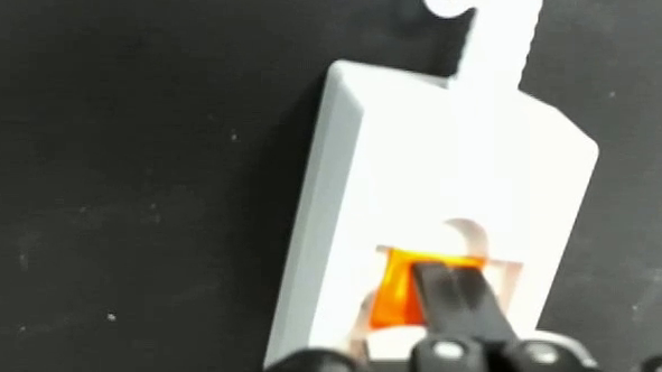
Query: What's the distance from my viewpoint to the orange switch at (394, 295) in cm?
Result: 17.7
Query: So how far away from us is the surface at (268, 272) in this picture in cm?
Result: 21.0
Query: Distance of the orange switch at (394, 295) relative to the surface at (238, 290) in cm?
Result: 5.1
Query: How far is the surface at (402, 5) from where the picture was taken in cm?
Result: 19.1
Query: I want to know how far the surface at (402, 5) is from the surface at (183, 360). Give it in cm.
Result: 10.7
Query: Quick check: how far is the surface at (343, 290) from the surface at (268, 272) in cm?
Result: 4.0
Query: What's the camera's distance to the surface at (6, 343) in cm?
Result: 20.4
